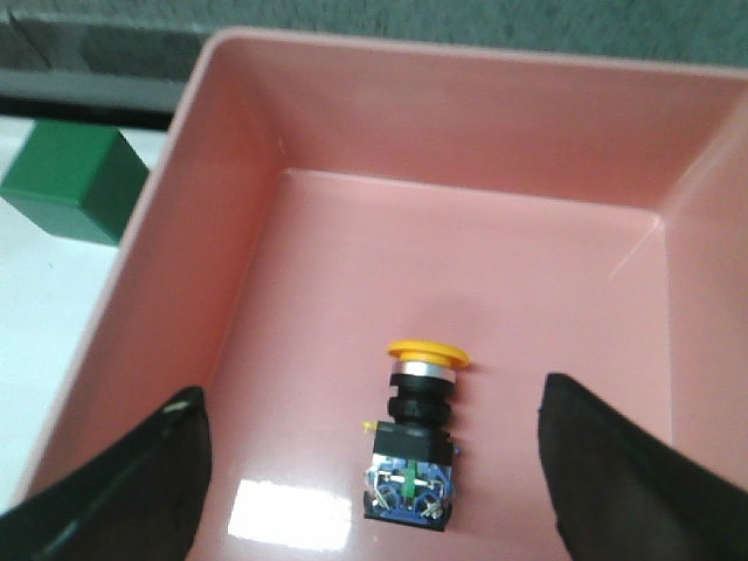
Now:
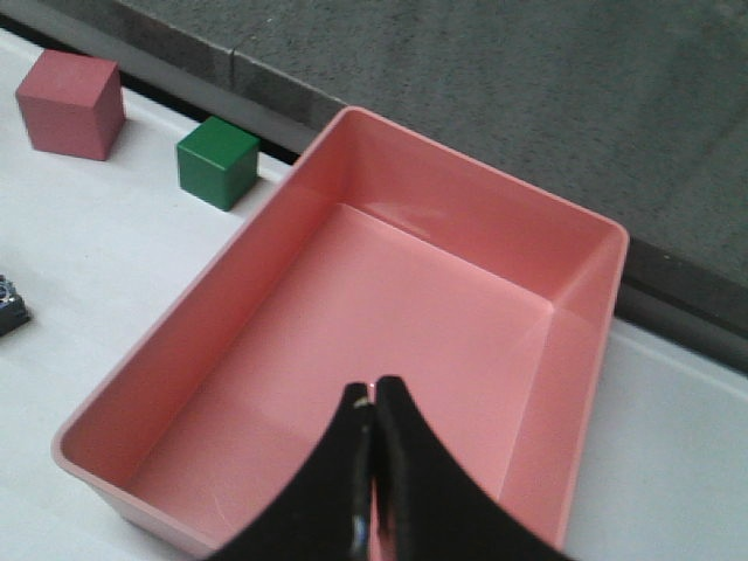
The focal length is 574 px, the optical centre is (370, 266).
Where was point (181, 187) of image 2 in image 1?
[52, 235]
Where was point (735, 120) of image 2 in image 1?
out of view
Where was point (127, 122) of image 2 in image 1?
out of view
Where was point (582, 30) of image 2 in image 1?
out of view
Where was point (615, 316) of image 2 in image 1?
out of view
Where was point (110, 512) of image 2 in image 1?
out of view
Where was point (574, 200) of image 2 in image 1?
[663, 46]
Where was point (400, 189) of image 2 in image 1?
[359, 128]
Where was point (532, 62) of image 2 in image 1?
out of view
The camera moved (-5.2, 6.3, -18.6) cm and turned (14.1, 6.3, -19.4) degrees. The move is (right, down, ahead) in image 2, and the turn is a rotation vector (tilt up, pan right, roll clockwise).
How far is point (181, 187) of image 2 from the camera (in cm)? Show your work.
Same point in image 1: (52, 235)
Lens distortion: small
Corrected for the turn = (52, 235) rotated by (-14.1, -6.3, 19.4) degrees = (-26, 255)
Shift in x = -26 - 181 = -207 px
Pixels from centre = -26 - 370 = -396 px
Depth = (focal length * move right - pixels from centre * move ahead) / shift = (574 * (-5.2) - (-396) * (-18.6)) / (-207) = (-2984.8 - 7365.6) / (-207) = -10350.4 / (-207) = 50.0 cm
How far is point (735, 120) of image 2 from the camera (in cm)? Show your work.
Same point in image 1: out of view, so can't triangulate
Estimated depth: about 58.3 cm
